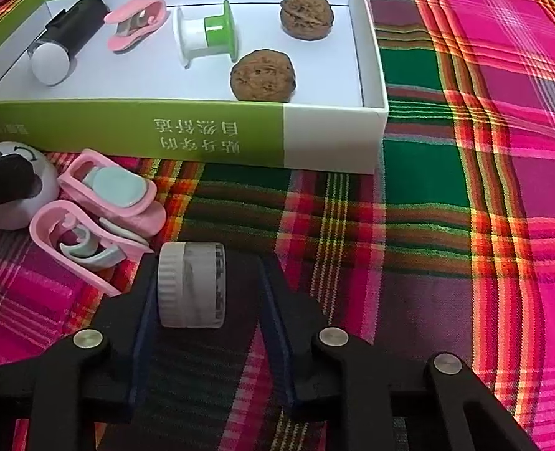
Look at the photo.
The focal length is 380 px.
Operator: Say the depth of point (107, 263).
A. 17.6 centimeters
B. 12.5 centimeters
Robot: B.
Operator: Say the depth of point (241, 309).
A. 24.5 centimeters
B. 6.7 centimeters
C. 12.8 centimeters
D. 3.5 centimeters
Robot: C.
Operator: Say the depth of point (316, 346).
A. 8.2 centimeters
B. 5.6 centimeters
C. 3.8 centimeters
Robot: A.
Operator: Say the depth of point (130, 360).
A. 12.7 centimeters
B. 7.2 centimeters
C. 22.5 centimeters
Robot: B.
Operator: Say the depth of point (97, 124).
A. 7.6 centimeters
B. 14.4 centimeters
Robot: B.
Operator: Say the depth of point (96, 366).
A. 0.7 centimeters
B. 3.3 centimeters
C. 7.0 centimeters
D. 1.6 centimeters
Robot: C.
